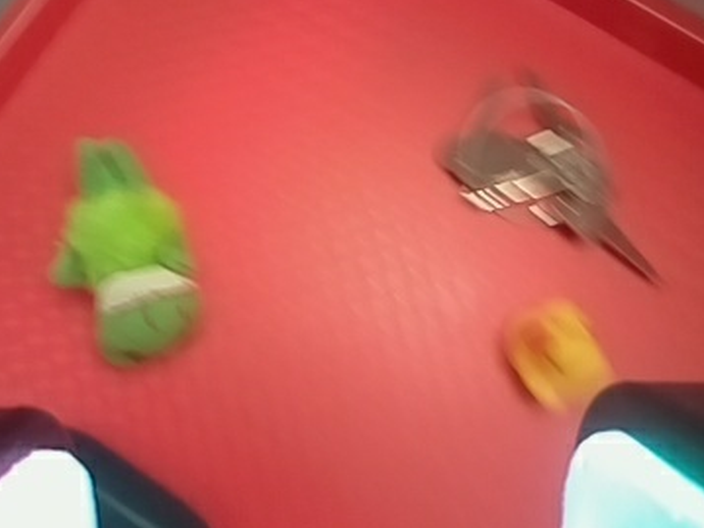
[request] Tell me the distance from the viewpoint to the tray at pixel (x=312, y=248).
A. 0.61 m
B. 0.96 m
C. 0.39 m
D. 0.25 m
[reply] D
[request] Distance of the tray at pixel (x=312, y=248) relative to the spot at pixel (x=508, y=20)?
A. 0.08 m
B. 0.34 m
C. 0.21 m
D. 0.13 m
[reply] D
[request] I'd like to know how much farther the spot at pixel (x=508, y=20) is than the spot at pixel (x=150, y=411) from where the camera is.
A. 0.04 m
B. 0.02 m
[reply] A
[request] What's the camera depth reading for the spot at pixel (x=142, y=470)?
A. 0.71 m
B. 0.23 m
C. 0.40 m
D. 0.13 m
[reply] B
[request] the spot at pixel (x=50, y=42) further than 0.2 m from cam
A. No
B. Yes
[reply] B
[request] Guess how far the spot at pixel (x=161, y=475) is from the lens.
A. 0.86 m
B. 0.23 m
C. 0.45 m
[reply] B
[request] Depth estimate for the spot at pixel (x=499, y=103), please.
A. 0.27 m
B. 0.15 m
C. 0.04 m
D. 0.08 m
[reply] A
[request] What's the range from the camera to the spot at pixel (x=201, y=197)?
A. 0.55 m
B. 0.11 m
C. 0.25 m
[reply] C
